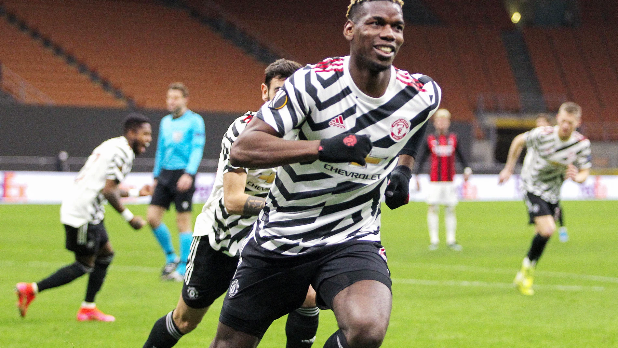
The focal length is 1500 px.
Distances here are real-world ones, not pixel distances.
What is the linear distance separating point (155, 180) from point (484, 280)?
175 inches

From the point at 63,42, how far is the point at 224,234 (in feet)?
160

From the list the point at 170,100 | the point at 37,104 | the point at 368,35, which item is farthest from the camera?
the point at 37,104

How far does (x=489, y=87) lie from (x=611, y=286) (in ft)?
181

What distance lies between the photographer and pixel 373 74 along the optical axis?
671 cm

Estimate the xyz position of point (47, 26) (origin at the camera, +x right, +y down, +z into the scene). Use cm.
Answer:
(-994, -560, 5700)

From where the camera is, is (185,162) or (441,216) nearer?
(185,162)

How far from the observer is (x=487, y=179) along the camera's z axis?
50719mm

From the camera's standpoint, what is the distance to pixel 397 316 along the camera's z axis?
46.3ft

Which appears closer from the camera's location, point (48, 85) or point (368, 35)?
point (368, 35)

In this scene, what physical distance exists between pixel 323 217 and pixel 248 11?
63.8 metres

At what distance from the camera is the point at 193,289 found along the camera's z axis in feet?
28.2

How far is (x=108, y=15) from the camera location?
61.2m

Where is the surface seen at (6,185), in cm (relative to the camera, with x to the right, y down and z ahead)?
(-817, 30, 4056)

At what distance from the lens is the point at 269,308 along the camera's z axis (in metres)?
7.06

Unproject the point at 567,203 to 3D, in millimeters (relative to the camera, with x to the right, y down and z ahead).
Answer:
(8277, 936, 47937)

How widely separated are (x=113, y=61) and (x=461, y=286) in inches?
1640

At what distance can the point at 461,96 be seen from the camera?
230ft

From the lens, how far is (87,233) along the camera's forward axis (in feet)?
42.4

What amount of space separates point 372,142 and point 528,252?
10.6m

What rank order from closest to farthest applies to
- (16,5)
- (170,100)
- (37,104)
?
(170,100), (37,104), (16,5)

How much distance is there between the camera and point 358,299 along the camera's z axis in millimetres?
6594

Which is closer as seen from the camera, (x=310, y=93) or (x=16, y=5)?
(x=310, y=93)
